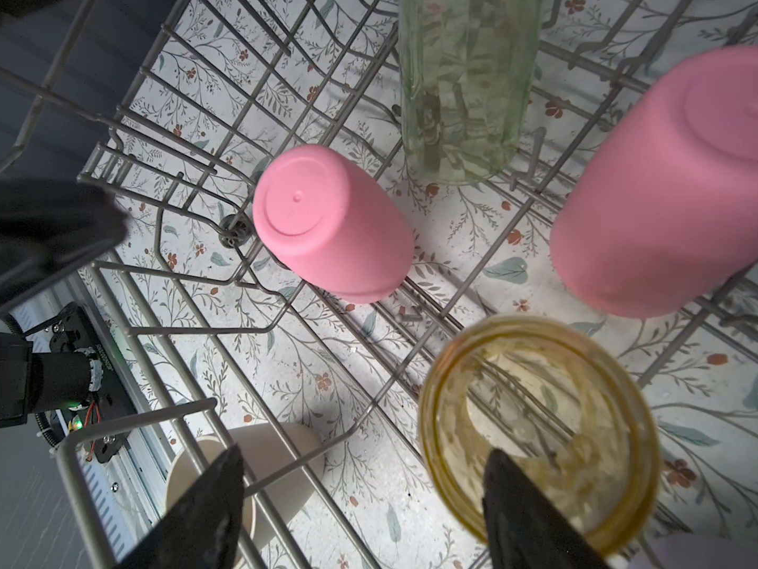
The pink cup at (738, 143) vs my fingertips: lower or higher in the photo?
higher
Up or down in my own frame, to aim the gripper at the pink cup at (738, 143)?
up
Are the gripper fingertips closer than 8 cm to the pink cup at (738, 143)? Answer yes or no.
no
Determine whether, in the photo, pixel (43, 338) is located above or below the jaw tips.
above
